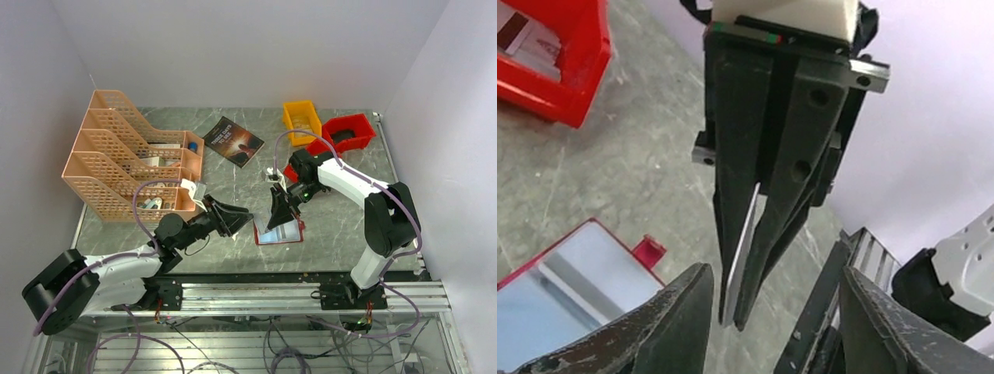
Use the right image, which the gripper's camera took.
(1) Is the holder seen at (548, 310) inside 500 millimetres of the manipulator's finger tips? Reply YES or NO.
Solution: YES.
